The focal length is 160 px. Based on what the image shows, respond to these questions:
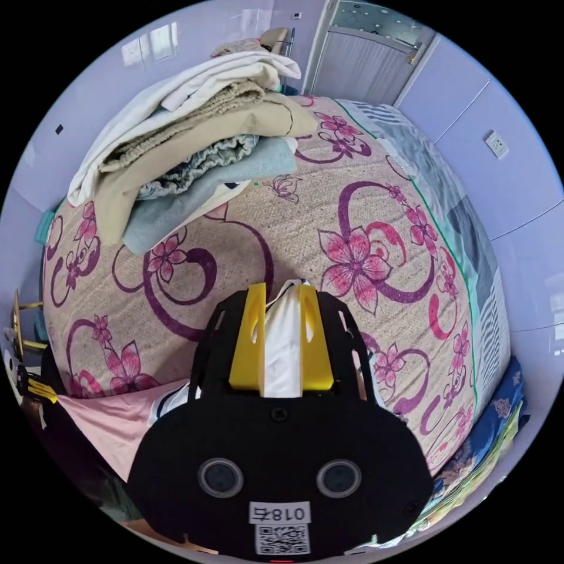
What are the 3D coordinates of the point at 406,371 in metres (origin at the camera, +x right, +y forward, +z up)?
(0.212, 0.218, -0.146)

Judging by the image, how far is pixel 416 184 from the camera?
0.31m

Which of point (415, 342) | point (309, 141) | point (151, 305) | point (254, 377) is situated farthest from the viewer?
point (309, 141)

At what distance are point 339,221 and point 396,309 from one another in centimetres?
17.0

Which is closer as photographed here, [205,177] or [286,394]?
[205,177]

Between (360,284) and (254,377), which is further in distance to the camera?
(360,284)

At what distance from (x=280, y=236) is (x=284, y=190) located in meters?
0.09

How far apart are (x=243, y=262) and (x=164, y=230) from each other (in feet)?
0.37

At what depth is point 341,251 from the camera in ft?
0.78

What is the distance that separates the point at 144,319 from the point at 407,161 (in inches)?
28.54

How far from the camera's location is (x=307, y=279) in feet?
0.73

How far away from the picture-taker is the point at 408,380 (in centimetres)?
21.6

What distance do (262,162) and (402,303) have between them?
0.30 m

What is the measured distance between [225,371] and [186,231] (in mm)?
234

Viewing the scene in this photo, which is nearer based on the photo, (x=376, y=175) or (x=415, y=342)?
(x=415, y=342)

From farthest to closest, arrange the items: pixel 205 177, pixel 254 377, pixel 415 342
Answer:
pixel 415 342 → pixel 205 177 → pixel 254 377

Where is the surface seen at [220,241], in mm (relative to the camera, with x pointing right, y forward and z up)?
(-92, 223, 67)

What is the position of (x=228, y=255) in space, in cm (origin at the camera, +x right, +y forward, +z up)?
(-7.7, 22.0, 4.4)

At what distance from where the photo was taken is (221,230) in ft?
0.74

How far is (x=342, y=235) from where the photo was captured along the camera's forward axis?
0.24m

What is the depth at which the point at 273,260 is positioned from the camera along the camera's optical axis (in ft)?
0.74

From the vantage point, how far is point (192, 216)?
0.21 m

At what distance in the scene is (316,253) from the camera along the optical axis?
0.765 ft
